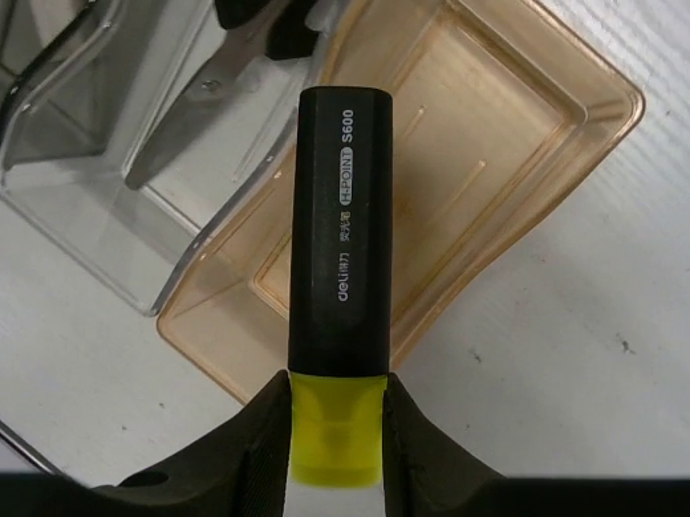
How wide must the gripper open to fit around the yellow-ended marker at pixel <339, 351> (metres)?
0.026 m
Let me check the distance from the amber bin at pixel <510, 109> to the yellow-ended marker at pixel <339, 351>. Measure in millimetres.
127 mm
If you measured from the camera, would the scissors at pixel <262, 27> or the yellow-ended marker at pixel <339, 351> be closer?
The yellow-ended marker
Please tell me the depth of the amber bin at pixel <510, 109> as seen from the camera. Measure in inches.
7.8 in
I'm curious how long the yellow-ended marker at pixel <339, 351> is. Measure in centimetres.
10.3 cm
